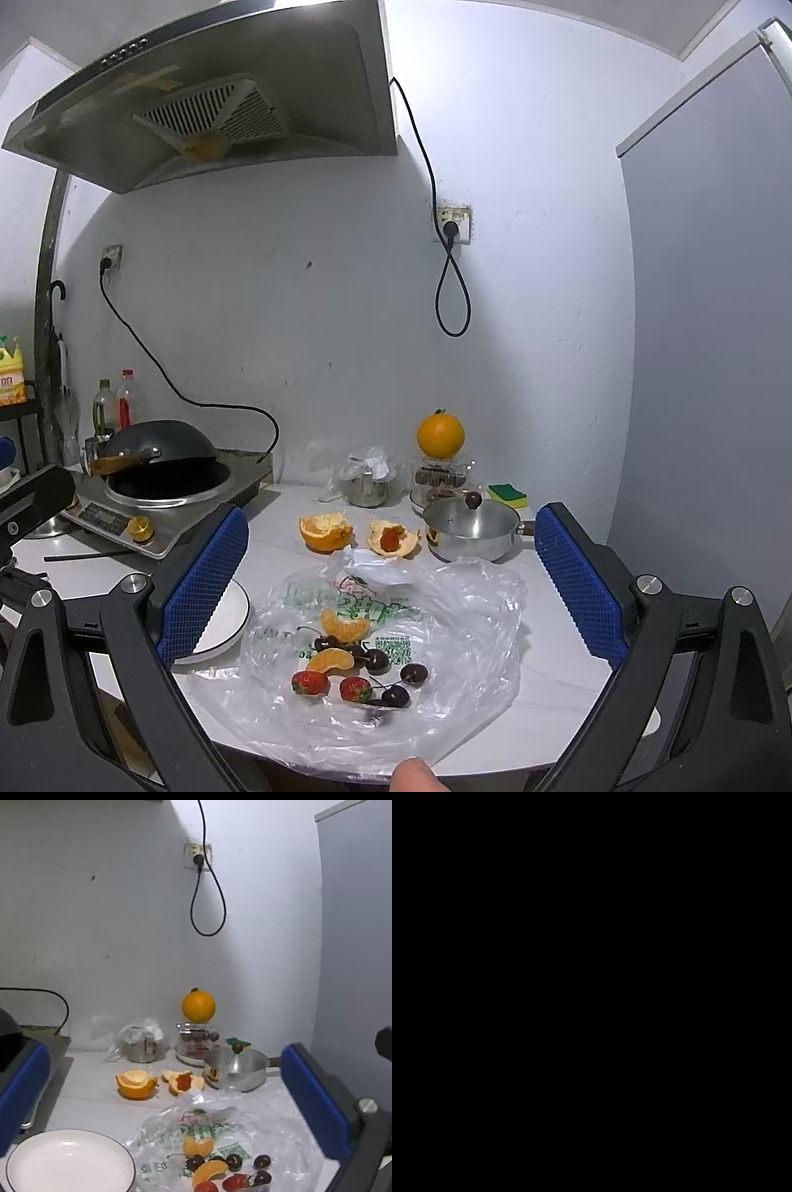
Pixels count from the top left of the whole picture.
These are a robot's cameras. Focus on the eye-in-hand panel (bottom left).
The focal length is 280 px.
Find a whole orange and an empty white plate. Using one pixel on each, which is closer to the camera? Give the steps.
Whole orange: at (198, 1007), depth ≈ 74.8 cm
Empty white plate: at (70, 1172), depth ≈ 31.2 cm
Compare the depths: 31.2 < 74.8
Closer to the camera: empty white plate
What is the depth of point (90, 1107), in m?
0.519
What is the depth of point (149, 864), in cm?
84.4
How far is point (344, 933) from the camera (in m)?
0.674
